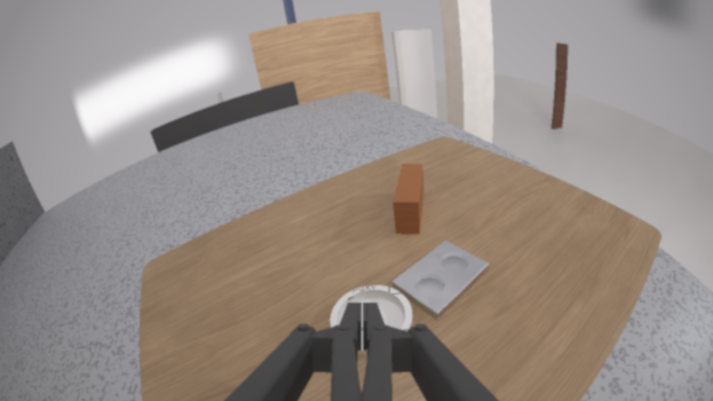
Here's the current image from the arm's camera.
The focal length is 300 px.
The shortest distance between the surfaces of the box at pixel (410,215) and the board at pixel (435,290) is 3.1cm.
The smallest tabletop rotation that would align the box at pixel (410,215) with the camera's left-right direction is 76°.
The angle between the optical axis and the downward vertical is 60°.
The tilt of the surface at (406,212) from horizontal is 90°.
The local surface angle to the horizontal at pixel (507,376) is 0°.
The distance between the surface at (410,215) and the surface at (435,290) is 8.2cm.
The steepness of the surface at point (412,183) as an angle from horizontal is 0°.
